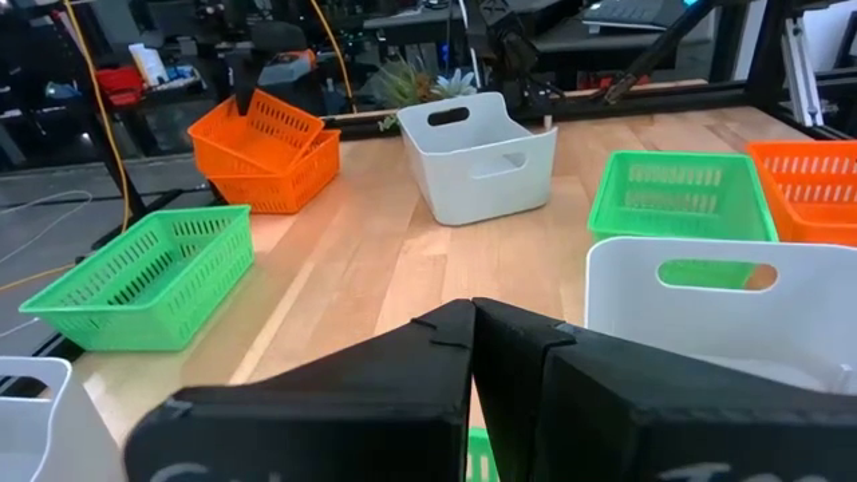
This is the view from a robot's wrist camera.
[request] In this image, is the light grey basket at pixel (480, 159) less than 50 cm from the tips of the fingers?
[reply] yep
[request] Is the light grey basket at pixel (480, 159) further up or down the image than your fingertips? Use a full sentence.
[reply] In the image, the light grey basket at pixel (480, 159) appears further up.
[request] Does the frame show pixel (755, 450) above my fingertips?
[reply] Nope.
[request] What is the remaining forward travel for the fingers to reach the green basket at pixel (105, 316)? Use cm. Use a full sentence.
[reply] The forward distance from the fingertips along the tool axis to the green basket at pixel (105, 316) is 18.5 cm.
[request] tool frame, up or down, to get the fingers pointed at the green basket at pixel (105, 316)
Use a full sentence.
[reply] In the gripper frame, the vertical direction toward the green basket at pixel (105, 316) is down.
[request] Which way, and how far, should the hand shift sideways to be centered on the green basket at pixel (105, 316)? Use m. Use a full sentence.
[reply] To be in line with the green basket at pixel (105, 316), the fingertips should slide 0.254 m to the left.
